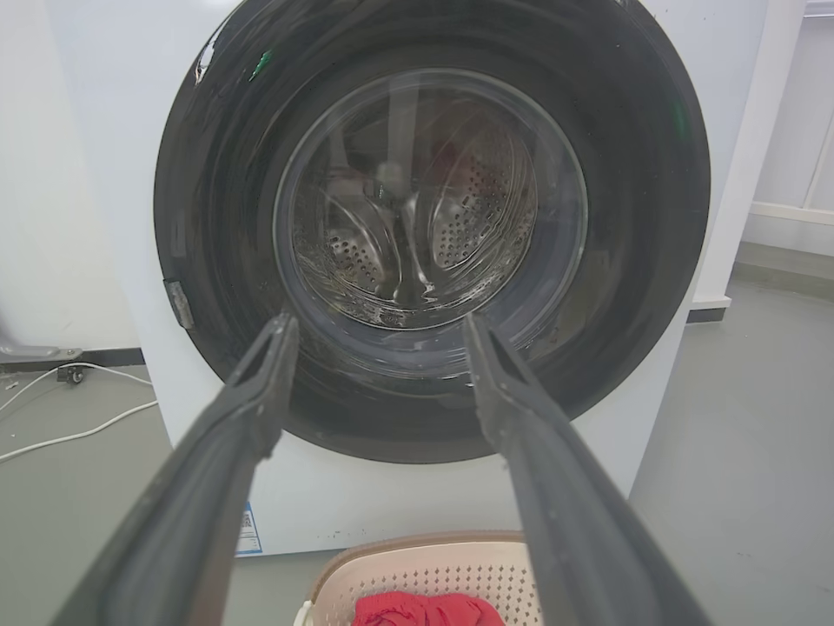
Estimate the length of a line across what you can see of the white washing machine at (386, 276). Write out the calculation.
Actual size ≈ 55.3 cm
Edge pixels: (122, 276), (695, 276)
Apparent size = 695 - 122 = 573 px
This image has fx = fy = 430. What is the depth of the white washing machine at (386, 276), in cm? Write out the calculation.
Distance = focal length · actual size / apparent size = 430 · 55.3 / 573 = 41.5 cm
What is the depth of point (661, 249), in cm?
39.2
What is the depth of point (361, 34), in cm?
32.1
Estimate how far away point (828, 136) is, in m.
1.277
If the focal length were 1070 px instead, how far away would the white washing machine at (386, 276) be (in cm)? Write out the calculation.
Distance = focal length · actual size / apparent size = 1070 · 55.3 / 573 = 103.3 cm
